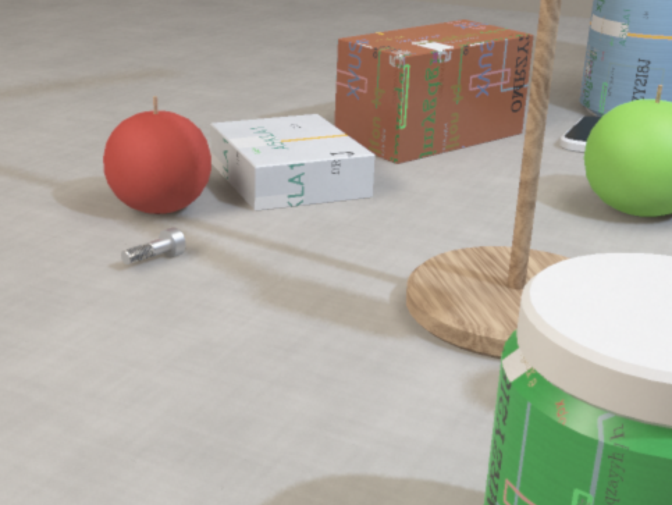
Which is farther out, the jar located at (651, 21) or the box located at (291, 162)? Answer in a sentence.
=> When the jar located at (651, 21) and the box located at (291, 162) are compared by camera distance, the farther is the jar.
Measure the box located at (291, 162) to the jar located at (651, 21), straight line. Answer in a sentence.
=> The distance separating the box located at (291, 162) and the jar located at (651, 21) is roughly 31.9 cm.
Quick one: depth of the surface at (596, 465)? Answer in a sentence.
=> The estimated depth of the surface at (596, 465) from the camera is 25.6 cm.
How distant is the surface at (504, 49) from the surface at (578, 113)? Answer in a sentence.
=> The vector from the surface at (578, 113) to the surface at (504, 49) has a length of 12.8 cm.
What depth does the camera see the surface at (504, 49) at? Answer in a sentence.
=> The surface at (504, 49) lies at roughly 72.5 cm from the camera.
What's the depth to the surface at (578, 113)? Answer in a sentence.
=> The surface at (578, 113) lies at roughly 82.6 cm from the camera.
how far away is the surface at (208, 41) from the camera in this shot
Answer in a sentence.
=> The depth of the surface at (208, 41) is 103.7 cm.
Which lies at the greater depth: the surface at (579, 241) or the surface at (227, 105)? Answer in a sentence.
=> Given the surface at (579, 241) and the surface at (227, 105), the farther one from the lens is the surface at (227, 105).
